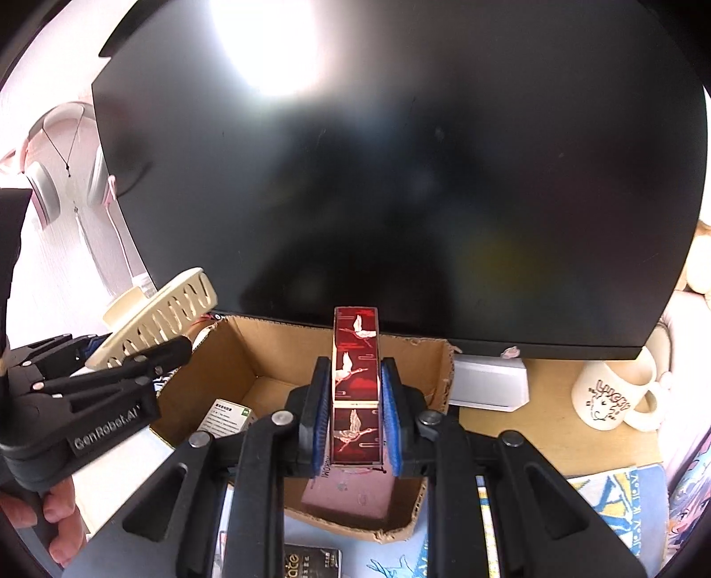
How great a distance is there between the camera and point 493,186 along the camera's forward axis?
139 millimetres

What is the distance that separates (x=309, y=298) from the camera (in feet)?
0.785

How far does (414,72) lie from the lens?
11.0 cm

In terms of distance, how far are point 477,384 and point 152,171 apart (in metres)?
0.392

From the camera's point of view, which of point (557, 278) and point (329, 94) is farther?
point (557, 278)

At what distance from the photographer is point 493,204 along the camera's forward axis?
14.6 cm

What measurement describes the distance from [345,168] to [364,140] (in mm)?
23

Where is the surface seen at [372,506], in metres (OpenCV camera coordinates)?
(0.013, 0.153, 0.157)

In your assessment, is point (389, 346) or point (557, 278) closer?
point (557, 278)

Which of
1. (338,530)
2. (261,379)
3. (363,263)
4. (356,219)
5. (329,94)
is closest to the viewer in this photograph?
(338,530)

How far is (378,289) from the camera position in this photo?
0.698 ft

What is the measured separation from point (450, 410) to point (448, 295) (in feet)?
0.494

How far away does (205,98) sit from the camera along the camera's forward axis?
0.471ft

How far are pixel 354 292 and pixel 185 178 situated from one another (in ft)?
0.601

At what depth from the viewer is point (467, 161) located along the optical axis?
13.5 centimetres

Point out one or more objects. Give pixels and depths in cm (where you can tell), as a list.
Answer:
- big black monitor (400, 178): 15.5 cm
- white mug (613, 396)
- clip (156, 314): 13.5 cm
- white block (489, 383): 24.1 cm

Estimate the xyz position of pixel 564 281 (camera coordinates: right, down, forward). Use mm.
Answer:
(154, -11, 158)

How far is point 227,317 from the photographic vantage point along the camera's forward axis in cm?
27.8
